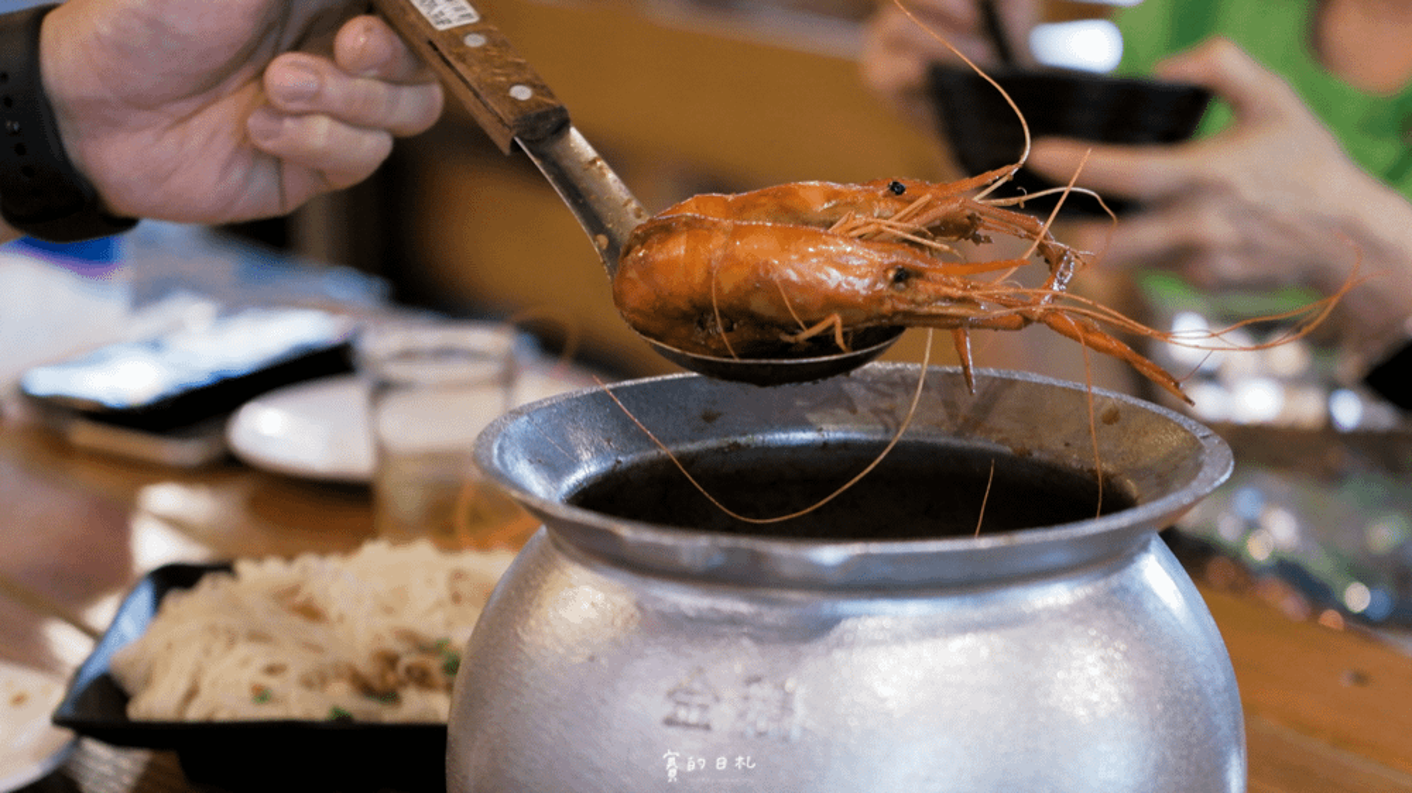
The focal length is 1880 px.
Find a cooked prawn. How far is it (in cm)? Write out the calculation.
Pixel: (850, 270)
Endpoints: (621, 261), (1134, 325)
Size in pixels = √((1134 − 621)² + (325 − 261)²) = 517 px
True size ≈ 13.6 cm
Depth = focal length × true size ÷ size in pixels = 1880 × 13.6 ÷ 517 = 49.5 cm
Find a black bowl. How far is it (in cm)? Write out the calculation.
Pixel: (1056, 117)
Endpoints: (938, 120), (1200, 117)
Size in pixels = √((1200 − 938)² + (120 − 117)²) = 262 px
True size ≈ 10.2 cm
Depth = focal length × true size ÷ size in pixels = 1880 × 10.2 ÷ 262 = 73.2 cm
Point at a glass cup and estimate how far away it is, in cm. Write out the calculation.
Pixel: (439, 432)
Endpoints: (434, 325), (442, 548)
Size in pixels = √((442 − 434)² + (548 − 325)²) = 223 px
True size ≈ 8.7 cm
Depth = focal length × true size ÷ size in pixels = 1880 × 8.7 ÷ 223 = 73.3 cm
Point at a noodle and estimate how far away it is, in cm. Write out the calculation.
Pixel: (314, 637)
Endpoints: (113, 676), (483, 603)
Size in pixels = √((483 − 113)² + (676 − 603)²) = 377 px
True size ≈ 11.7 cm
Depth = focal length × true size ÷ size in pixels = 1880 × 11.7 ÷ 377 = 58.3 cm
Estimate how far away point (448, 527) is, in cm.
72.8
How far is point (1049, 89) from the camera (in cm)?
71.3
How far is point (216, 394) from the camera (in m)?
0.833
